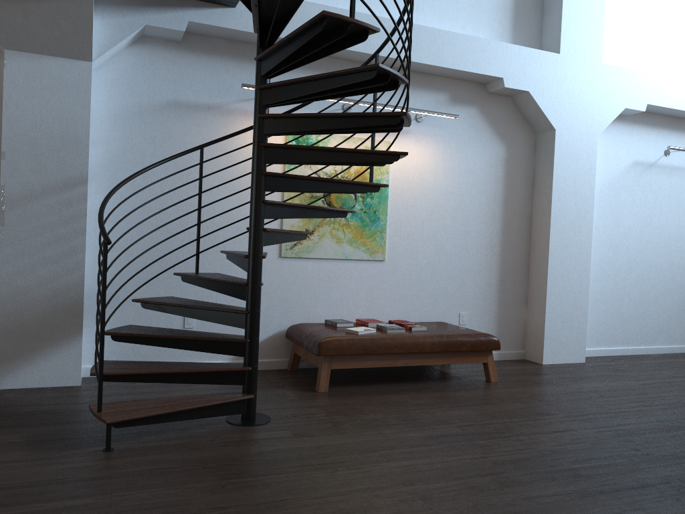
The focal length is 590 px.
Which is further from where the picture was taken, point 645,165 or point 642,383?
point 645,165

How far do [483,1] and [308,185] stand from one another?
3581mm

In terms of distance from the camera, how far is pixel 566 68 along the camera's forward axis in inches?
252

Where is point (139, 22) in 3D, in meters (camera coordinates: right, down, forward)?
(-1.62, -1.88, 4.75)

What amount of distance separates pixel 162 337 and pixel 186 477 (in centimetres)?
118

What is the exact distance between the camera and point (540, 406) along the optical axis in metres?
4.70

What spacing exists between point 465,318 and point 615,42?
12.4ft

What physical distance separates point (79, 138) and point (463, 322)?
13.5 feet

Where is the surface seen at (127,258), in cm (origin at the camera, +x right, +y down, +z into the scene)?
(-184, 1, 507)

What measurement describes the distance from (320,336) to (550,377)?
242 centimetres

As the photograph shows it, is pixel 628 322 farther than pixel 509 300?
Yes

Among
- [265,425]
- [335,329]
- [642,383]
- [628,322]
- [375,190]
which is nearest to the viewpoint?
[265,425]

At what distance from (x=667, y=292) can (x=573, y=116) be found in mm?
2778

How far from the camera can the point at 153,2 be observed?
478 centimetres

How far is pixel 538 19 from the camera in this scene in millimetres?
6609

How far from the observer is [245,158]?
5420 mm

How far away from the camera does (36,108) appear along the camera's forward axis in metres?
4.49

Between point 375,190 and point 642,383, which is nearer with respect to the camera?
point 375,190

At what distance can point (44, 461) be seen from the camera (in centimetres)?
313

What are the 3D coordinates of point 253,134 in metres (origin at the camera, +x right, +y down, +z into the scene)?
(-0.59, -0.82, 3.94)

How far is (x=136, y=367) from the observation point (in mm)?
3801

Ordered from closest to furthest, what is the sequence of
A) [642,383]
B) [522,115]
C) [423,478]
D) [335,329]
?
[423,478] < [335,329] < [642,383] < [522,115]

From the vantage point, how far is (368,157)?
13.2 ft
